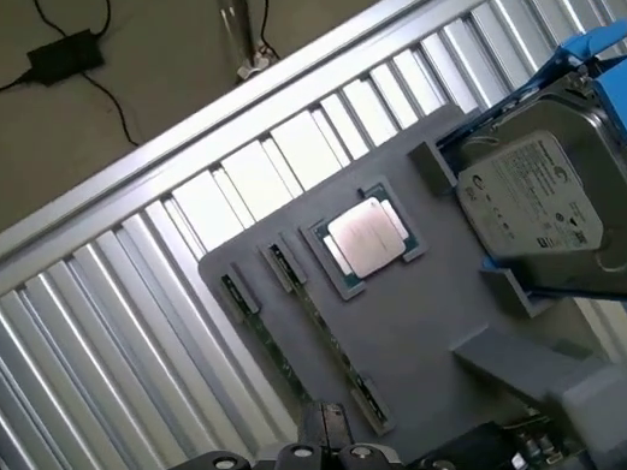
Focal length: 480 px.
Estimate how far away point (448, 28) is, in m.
0.322
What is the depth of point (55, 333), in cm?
33.2
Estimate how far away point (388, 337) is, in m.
0.322
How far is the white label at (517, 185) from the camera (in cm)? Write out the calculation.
True size ≈ 6.0 cm
Opposite edges: (500, 150), (551, 252)
Size in pixels = √((551 − 500)² + (252 − 150)²) = 114 px
Depth = focal length × true size ÷ size in pixels = 480 × 6.0 ÷ 114 = 25.3 cm
